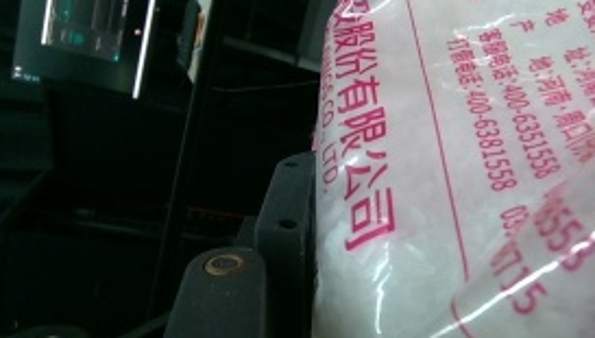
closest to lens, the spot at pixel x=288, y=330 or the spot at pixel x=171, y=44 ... The spot at pixel x=288, y=330.
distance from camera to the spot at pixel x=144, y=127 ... 1.7 m.
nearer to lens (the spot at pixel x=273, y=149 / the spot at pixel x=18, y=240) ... The spot at pixel x=18, y=240.
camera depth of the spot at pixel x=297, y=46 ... 1.7 m.
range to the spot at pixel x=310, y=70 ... 1.7 m.
